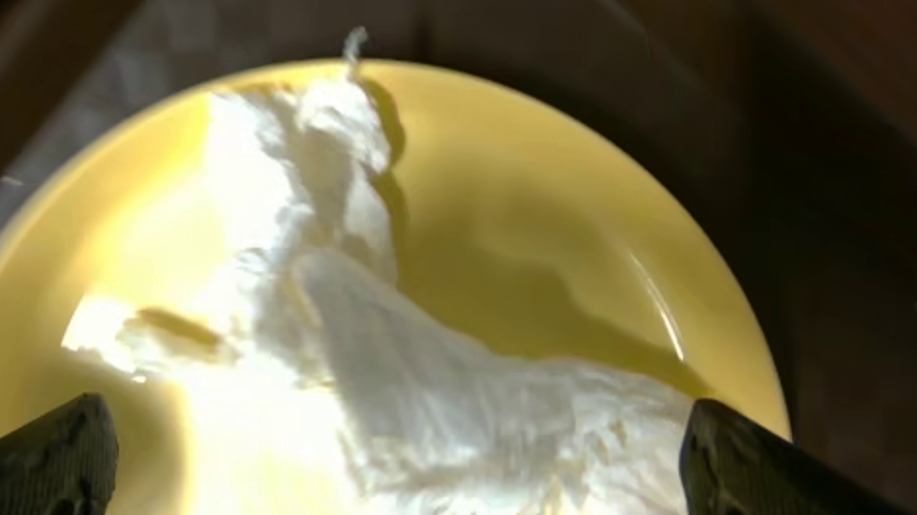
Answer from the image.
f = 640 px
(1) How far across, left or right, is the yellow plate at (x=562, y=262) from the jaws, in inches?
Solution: right 1.6
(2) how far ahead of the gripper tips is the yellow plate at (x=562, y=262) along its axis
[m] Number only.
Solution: 0.060
